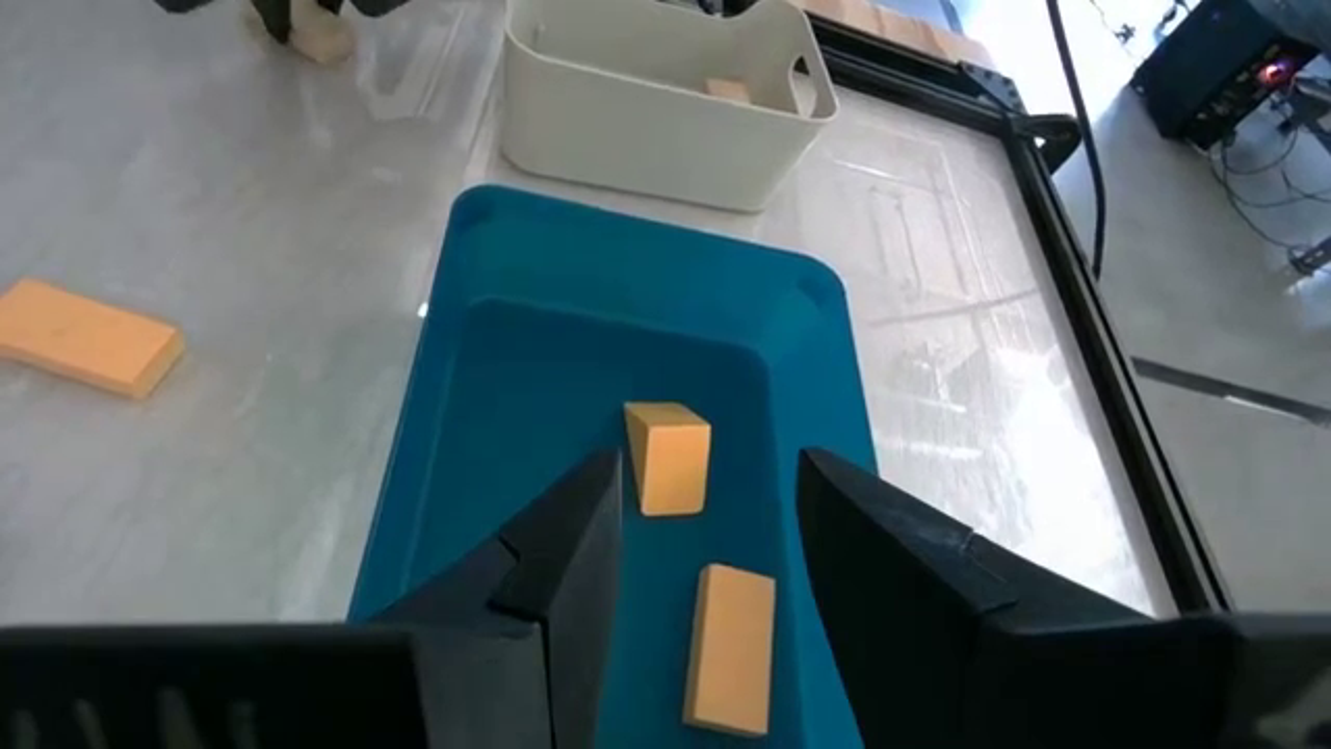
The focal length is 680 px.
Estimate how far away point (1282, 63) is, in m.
2.552
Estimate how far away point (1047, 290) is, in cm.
49.6
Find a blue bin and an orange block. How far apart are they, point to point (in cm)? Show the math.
Blue bin: at (604, 308), depth ≈ 35.4 cm
Orange block: at (75, 336), depth ≈ 26.1 cm
Gap in the image plane ≈ 20.0 cm
Depth gap = 35.4 − 26.1 = 9.3 cm
Straight-line distance = √(gap in the image plane² + depth gap²) = √(20.0² + 9.3²) = 22.1 cm
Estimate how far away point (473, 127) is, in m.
0.416
